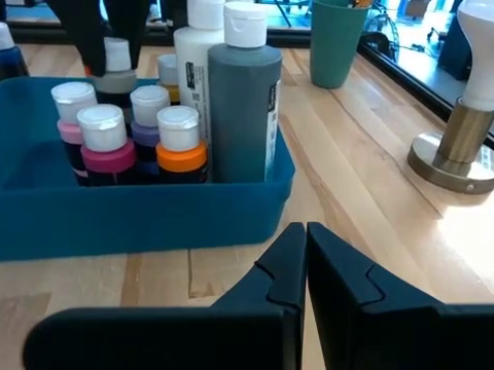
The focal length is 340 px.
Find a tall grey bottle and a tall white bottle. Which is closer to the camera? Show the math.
Tall grey bottle: pixel (244, 61), depth ≈ 20.3 cm
Tall white bottle: pixel (198, 36), depth ≈ 23.2 cm
Compare the depths: 20.3 < 23.2
Answer: tall grey bottle
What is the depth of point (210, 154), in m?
0.261
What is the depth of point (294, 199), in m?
0.317
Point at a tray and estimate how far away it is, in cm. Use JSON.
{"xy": [27, 216], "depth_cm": 20.8}
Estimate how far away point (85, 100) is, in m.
0.233
